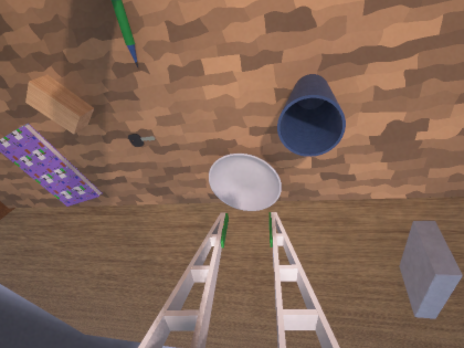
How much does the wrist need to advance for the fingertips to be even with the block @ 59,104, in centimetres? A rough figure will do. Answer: 27 centimetres more.
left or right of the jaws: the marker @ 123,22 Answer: Hmm, left.
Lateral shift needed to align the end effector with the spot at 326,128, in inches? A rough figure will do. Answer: Something like 4 inches to the right.
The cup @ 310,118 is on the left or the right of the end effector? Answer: That's right.
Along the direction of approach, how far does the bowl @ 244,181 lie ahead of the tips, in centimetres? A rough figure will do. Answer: 27 centimetres ahead.
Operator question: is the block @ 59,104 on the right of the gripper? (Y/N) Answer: N
